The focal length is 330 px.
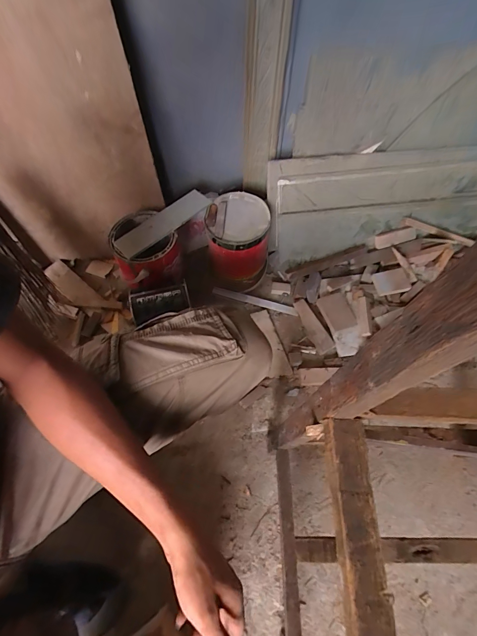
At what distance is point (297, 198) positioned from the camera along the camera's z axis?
2.565 ft

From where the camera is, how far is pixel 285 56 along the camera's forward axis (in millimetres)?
635

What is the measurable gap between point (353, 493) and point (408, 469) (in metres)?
0.482

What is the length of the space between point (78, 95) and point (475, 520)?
1056mm

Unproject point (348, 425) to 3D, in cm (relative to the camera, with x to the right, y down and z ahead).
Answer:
(9.6, 9.3, 28.5)

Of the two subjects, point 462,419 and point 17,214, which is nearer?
point 462,419

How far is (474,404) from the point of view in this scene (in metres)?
0.301

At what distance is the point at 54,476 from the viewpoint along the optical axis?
1.340 ft

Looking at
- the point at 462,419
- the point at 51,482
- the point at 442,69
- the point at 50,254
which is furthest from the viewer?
the point at 50,254

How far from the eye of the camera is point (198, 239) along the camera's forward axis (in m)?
0.930

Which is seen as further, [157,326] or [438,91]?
[438,91]

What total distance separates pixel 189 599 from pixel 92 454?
0.172 m

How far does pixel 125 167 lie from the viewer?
0.713 metres

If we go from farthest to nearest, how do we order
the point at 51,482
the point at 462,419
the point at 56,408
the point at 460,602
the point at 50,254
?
the point at 50,254, the point at 460,602, the point at 51,482, the point at 56,408, the point at 462,419

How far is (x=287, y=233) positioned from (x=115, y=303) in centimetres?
46.3

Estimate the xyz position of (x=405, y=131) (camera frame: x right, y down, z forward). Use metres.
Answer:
(0.379, -0.424, 0.745)

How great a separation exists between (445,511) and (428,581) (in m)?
0.119

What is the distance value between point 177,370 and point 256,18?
644mm

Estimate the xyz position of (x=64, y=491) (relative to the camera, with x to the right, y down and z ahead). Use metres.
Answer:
(-0.220, 0.219, 0.413)

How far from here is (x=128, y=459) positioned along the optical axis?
0.356m

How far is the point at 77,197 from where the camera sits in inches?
29.18

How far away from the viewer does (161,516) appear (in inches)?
13.40

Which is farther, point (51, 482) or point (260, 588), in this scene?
point (260, 588)
